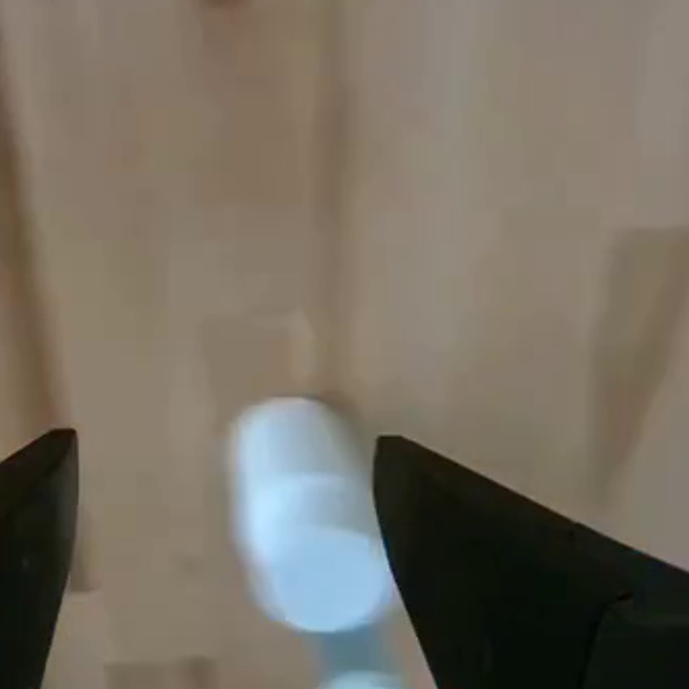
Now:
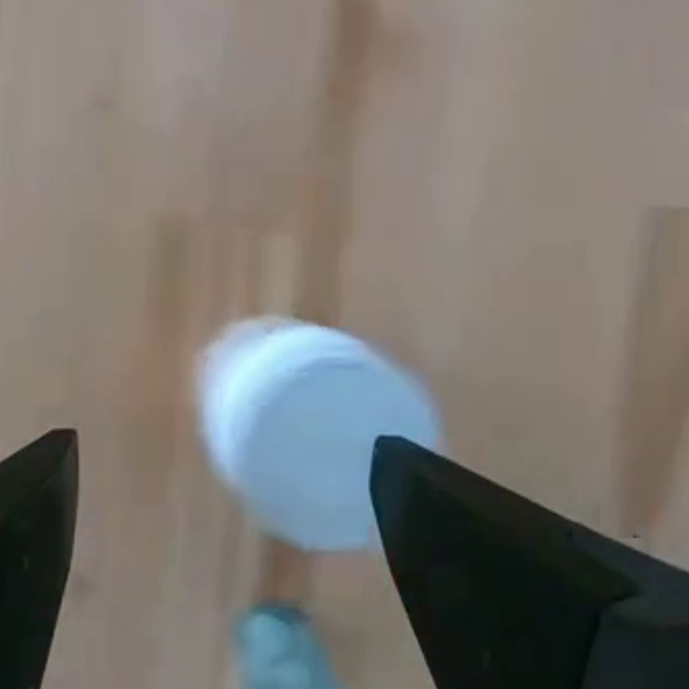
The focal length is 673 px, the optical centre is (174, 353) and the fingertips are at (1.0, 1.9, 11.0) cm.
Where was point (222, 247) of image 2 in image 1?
[248, 341]
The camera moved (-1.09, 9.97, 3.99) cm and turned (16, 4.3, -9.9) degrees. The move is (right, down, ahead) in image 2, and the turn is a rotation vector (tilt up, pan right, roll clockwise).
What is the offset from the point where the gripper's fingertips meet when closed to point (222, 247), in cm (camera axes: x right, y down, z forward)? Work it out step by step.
Match in image 1: (248, 341)
Lens distortion: small
Corrected for the turn = (248, 341) rotated by (-16, -4.3, 9.9) degrees = (183, 541)
Disparity in y = 541 - 247 = 294 px
Pixels from centre = 541 - 353 = 188 px
Depth = (focal length * move down - pixels from centre * move ahead) / disparity = (673 * 9.97 - 188 * 3.99) / 294 = (6709.81 - 750.12) / 294 = 5959.69 / 294 = 20.3 cm
Right of the camera = (x - centre x) * depth / focal length = (222 - 174) * 20.3 / 673 = 1.4 cm
Down from the camera = (y - centre y) * depth / focal length = (247 - 353) * 20.3 / 673 = -3.2 cm
From the fingertips = (right, down, depth) - fingertips = (1.4, -3.2, 20.3) - (1.0, 1.9, 11.0) = (0.4, -5.1, 9.3) cm
Between the fingers? no
